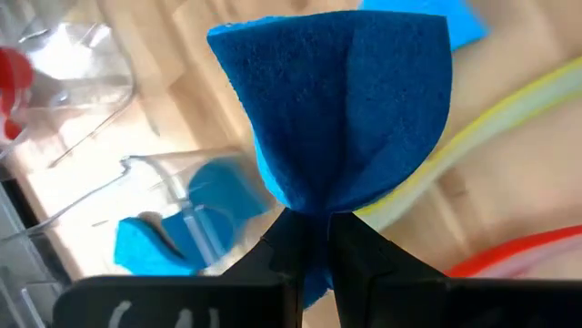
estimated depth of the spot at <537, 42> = 0.169 metres
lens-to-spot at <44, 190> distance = 0.388 metres
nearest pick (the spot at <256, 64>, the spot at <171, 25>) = The spot at <256, 64>
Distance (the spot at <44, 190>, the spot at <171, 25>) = 0.301 metres
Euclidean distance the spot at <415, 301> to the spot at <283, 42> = 0.067 metres
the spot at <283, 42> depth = 0.078 metres
